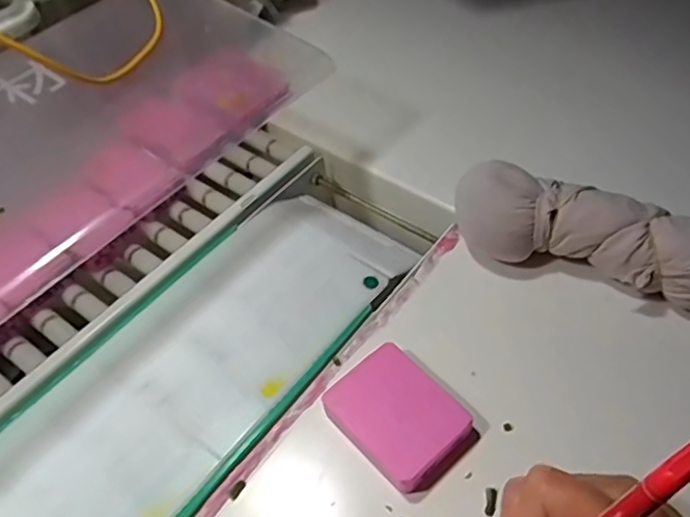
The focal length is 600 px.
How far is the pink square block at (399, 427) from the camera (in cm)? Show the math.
Endpoints: (354, 366), (450, 467)
Actual span ≈ 7.7 cm
Span in pixels = sqrt((450 - 354)^2 + (467 - 366)^2) = 139 px
Depth = focal length * actual span / span in pixels = 600 * 7.7 / 139 = 33.2 cm
